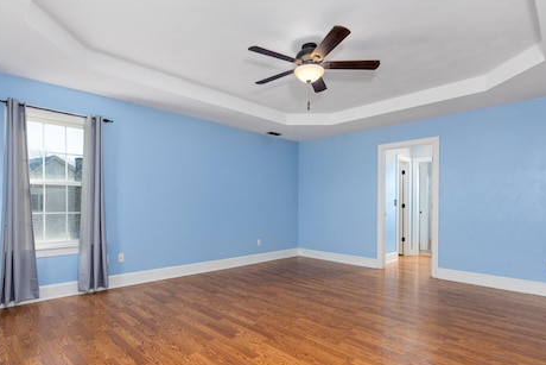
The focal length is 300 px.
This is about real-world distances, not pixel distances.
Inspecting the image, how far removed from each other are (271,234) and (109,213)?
10.5 ft

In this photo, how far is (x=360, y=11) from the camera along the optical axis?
264 centimetres

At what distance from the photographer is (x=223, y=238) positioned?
5.35 metres

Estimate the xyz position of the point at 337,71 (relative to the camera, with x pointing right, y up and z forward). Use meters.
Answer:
(0.75, 1.29, 3.79)

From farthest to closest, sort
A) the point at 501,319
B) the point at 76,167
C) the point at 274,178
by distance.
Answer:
the point at 274,178 → the point at 76,167 → the point at 501,319

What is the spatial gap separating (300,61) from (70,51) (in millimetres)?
2193

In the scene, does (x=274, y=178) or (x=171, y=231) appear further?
(x=274, y=178)

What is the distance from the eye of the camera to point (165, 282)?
428 cm

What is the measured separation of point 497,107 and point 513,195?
126 cm

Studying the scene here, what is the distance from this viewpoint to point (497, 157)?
4.53 meters

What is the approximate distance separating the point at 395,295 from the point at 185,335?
274 cm

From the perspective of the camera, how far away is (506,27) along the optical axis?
9.65 ft

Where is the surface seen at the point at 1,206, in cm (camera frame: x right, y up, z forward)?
(-297, -27, 314)

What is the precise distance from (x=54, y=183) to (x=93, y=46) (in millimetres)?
1746

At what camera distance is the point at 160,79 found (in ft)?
12.5

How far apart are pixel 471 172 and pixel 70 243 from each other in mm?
5714

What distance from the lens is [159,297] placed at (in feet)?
11.7

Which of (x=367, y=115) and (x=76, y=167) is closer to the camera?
(x=76, y=167)

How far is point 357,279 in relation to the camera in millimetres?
4676

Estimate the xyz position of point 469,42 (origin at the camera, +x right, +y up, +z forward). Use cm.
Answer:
(190, 134, 318)

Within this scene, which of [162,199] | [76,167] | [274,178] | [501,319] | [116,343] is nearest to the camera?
[116,343]

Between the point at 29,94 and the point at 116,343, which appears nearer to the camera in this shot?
the point at 116,343

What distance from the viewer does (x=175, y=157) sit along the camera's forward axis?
187 inches
